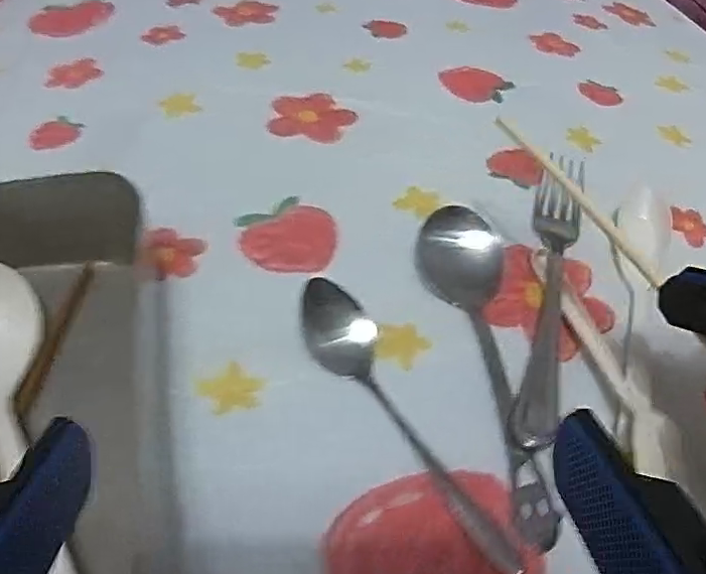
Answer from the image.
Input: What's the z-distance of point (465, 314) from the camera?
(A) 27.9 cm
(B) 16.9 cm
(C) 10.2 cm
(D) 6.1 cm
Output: A
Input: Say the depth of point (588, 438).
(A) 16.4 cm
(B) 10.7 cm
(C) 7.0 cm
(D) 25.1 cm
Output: B
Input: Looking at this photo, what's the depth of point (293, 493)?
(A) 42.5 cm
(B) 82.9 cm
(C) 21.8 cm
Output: C
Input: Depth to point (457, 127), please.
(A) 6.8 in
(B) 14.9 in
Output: B
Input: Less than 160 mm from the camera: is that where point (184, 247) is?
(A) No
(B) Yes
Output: A
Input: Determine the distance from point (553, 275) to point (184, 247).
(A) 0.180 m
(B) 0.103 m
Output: A
